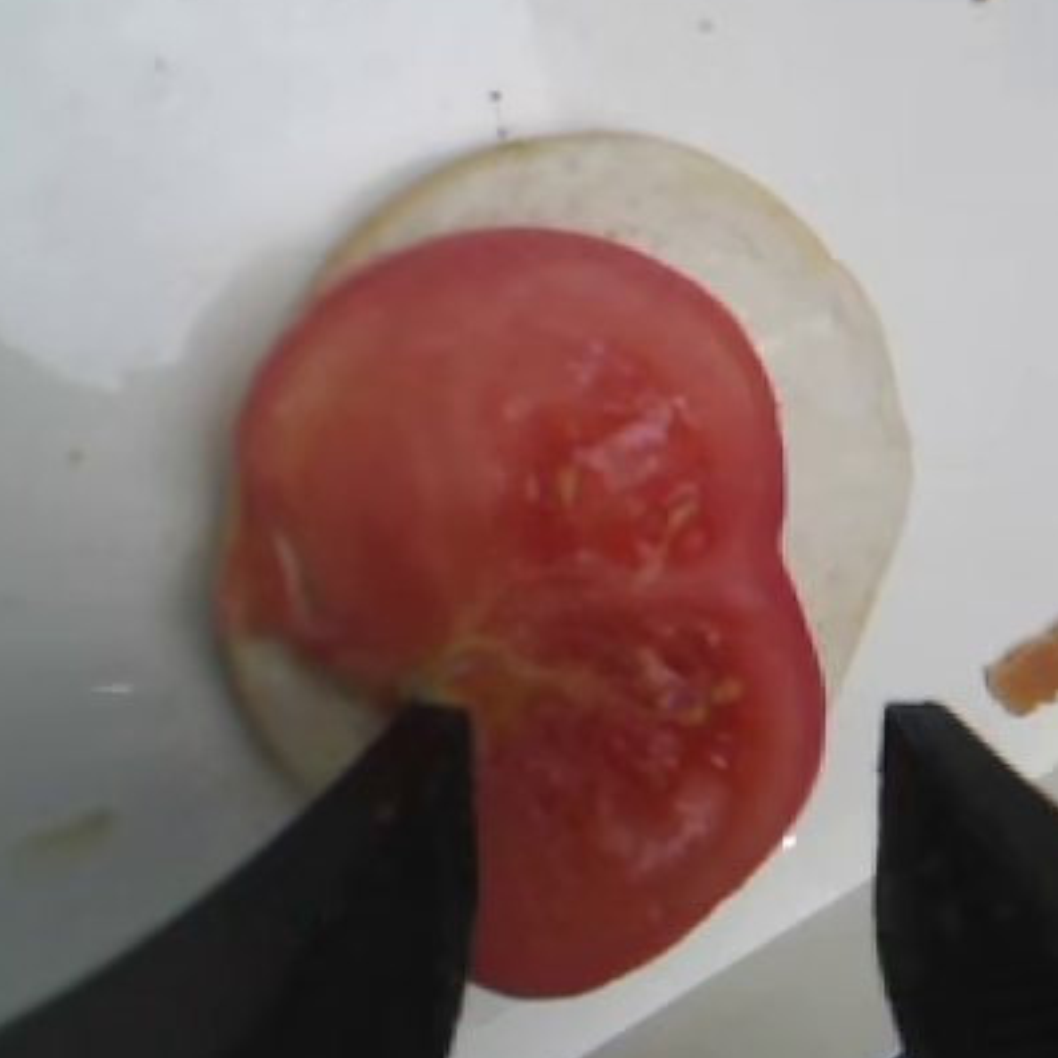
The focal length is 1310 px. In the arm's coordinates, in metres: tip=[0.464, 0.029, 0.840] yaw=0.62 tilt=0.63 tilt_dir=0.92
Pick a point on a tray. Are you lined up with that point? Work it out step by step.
Tray: at (100, 137)
Spot straight below the gripper: (523, 705)
Offset right in the image ~ -0.033 m
Offset up in the image ~ 0.060 m
Image right, in the arm's axes = (cos(yaw), sin(yaw)) = (cos(0.62), sin(0.62)) = (0.814, 0.581)
Image up, in the arm's axes = (-sin(yaw), cos(yaw)) = (-0.581, 0.814)
Move = offset right * image right + offset up * image up = -0.033 * (0.814, 0.581) + 0.060 * (-0.581, 0.814) = (-0.062, 0.030) m
Target = tip + move = (0.464, 0.029) + (-0.062, 0.030) = (0.402, 0.059) m
Distance to move = sqrt((-0.062)**2 + 0.030**2) = 0.069 m
Lined up (within 0.02 m)? 0.069 >= 0.02, so no
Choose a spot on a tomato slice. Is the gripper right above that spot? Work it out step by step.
Tomato slice: at (511, 476)
Spot straight below the gripper: (523, 705)
Offset right in the image ~ -0.001 m
Offset up in the image ~ 0.026 m
Image right, in the arm's axes = (cos(yaw), sin(yaw)) = (cos(0.62), sin(0.62)) = (0.814, 0.581)
Image up, in the arm's axes = (-sin(yaw), cos(yaw)) = (-0.581, 0.814)
Move = offset right * image right + offset up * image up = -0.001 * (0.814, 0.581) + 0.026 * (-0.581, 0.814) = (-0.016, 0.021) m
Target = tip + move = (0.464, 0.029) + (-0.016, 0.021) = (0.448, 0.050) m
Distance to move = sqrt((-0.016)**2 + 0.021**2) = 0.026 m
Lined up (within 0.02 m)? 0.026 >= 0.02, so no
